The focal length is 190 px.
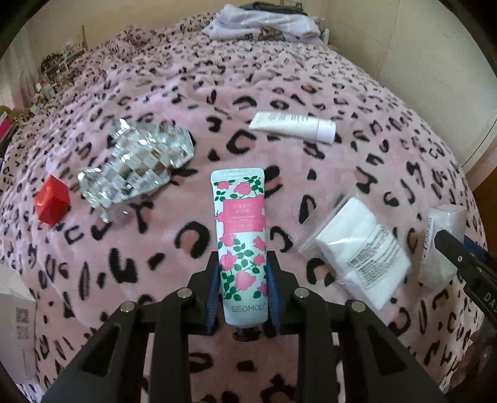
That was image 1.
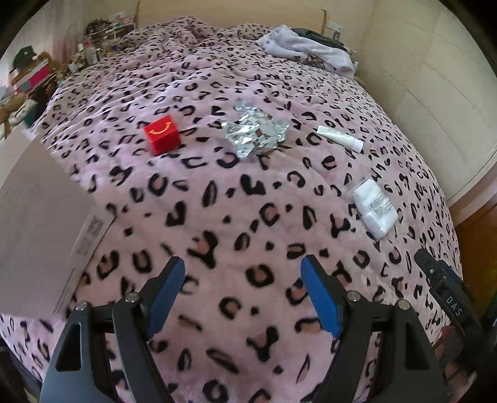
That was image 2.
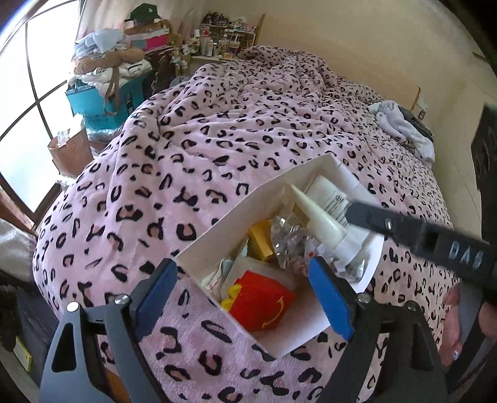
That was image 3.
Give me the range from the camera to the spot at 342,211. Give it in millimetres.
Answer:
187 mm
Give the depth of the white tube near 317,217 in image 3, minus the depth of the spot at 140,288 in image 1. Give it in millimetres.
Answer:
42 mm
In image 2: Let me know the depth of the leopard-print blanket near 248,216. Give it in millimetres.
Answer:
251 mm
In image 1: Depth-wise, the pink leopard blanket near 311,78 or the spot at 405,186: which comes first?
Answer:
the spot at 405,186
